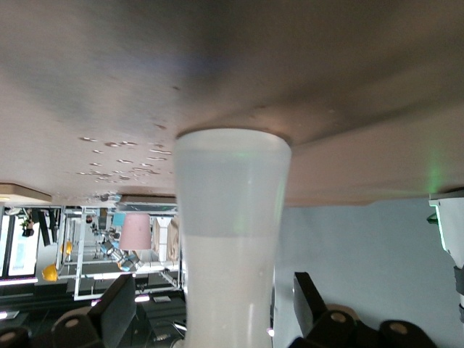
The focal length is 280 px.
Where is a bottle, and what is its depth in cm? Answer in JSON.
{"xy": [231, 217], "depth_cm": 13.9}
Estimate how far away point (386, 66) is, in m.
0.08
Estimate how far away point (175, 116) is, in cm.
12.5
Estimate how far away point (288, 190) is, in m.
0.47
